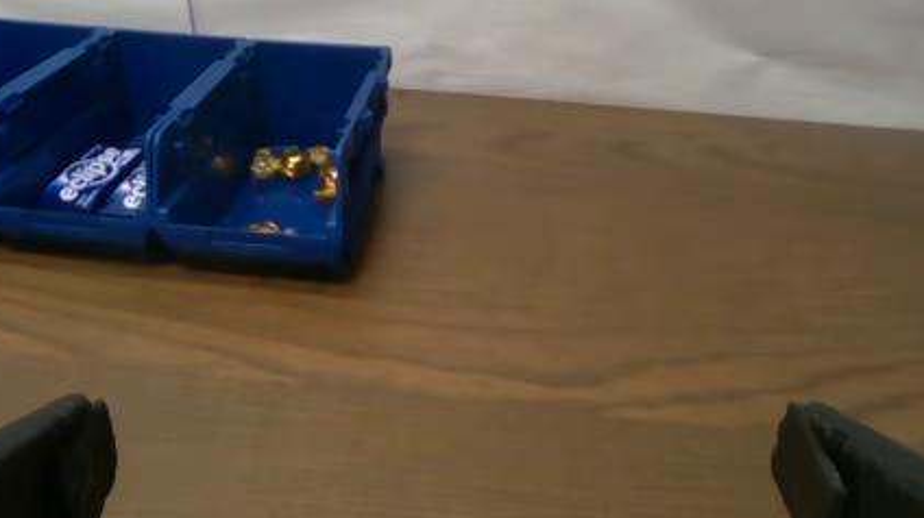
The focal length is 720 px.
Operator: How far into the scene is the blue plastic tray at (66,90), counting from the camera?
Robot: 433 millimeters
Operator: What's the horizontal offset of the blue plastic tray at (66,90) from the tool tip in this view?
Robot: 241 millimeters to the left
